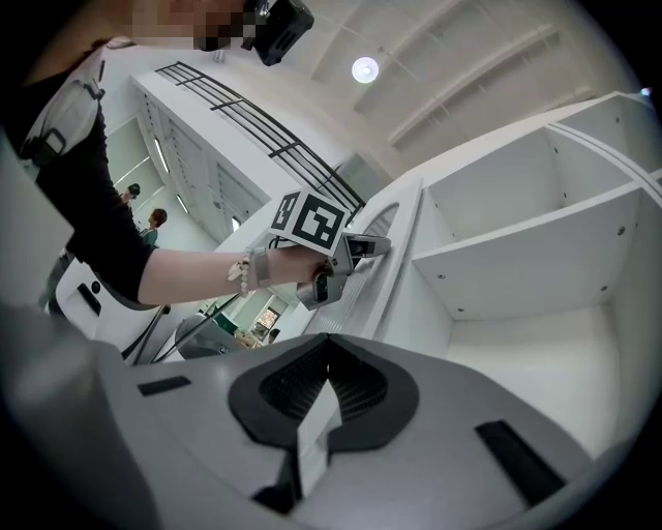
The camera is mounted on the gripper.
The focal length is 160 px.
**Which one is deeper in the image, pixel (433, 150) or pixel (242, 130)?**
Pixel (433, 150) sits farther back.

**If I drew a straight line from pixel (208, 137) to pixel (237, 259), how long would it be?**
Somewhere around 2.47 m.

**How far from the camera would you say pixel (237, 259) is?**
About 0.19 m from the camera.

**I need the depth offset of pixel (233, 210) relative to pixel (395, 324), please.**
I'd say 2.53 m.

